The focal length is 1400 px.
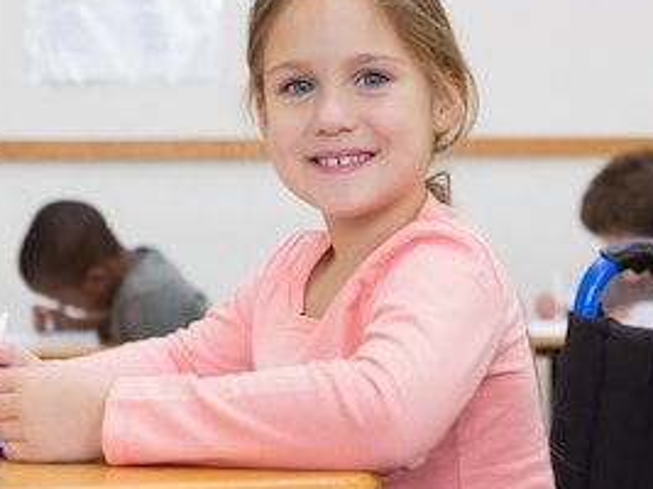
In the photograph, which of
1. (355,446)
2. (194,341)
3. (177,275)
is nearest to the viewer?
(355,446)

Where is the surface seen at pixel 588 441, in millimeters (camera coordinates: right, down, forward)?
(224, 169, 1216)

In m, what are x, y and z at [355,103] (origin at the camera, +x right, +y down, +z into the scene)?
(0.02, -0.12, 1.16)

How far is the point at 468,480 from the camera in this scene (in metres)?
1.05

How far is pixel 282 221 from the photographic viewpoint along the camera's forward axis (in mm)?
3121

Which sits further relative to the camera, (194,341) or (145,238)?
(145,238)

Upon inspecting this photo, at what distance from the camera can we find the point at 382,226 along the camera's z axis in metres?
1.20

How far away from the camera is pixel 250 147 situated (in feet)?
10.1

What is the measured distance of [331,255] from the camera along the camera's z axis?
128cm

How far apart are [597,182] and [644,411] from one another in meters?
1.58

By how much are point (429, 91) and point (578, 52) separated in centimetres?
215

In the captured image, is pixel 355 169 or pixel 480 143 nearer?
pixel 355 169

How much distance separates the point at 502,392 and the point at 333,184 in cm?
23

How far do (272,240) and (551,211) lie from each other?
0.65 m

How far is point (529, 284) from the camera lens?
10.6 feet

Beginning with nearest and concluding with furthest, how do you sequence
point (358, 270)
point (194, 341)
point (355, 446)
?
1. point (355, 446)
2. point (358, 270)
3. point (194, 341)

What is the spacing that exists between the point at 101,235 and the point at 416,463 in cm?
173

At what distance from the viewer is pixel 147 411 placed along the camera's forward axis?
0.95m

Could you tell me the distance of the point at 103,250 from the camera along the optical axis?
2618 millimetres

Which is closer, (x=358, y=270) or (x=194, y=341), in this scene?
(x=358, y=270)

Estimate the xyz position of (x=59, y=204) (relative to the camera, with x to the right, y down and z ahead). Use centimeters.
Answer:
(-51, -8, 263)

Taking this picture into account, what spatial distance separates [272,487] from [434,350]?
0.17 meters

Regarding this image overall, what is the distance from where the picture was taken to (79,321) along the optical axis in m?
2.66
